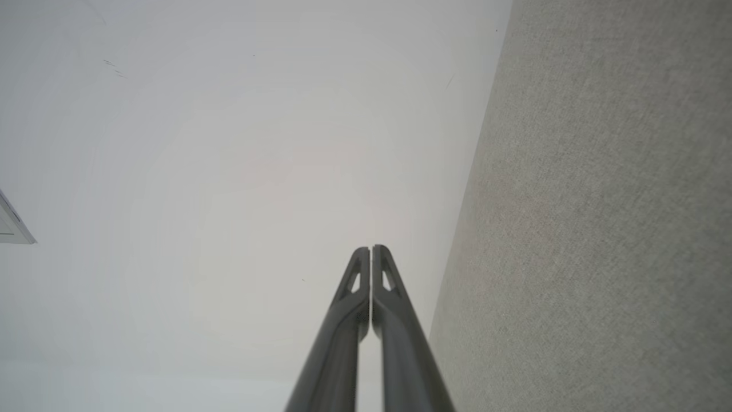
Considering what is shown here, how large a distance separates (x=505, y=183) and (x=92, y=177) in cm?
68.2

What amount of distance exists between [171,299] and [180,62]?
503 mm

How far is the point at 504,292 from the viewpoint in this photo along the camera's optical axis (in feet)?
0.873

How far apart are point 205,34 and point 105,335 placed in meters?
0.732

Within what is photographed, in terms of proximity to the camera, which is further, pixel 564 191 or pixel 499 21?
pixel 499 21

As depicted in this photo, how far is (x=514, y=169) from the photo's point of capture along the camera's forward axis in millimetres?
261

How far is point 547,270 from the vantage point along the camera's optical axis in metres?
0.204

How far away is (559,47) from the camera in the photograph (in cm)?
20.6

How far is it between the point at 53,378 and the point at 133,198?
0.644 meters

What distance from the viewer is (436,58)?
463 millimetres

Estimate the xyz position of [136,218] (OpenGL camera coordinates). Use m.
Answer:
(-0.448, -0.026, -0.548)

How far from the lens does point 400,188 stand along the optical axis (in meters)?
0.547

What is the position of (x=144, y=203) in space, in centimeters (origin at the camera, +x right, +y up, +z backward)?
(-42.3, 0.4, -53.6)

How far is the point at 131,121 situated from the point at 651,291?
66.3 centimetres

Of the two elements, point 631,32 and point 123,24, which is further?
point 123,24

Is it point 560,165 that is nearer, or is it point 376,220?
point 560,165

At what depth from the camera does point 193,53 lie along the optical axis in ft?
1.438

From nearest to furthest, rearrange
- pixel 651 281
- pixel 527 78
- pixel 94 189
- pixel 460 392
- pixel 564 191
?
1. pixel 651 281
2. pixel 564 191
3. pixel 527 78
4. pixel 460 392
5. pixel 94 189

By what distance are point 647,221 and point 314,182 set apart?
0.469 m

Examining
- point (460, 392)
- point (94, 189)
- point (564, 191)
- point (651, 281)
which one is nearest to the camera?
point (651, 281)

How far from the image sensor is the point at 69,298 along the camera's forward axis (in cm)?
61.1

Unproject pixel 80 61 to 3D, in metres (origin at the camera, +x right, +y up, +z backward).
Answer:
(-0.450, 0.229, -0.426)

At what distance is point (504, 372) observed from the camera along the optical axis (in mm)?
259
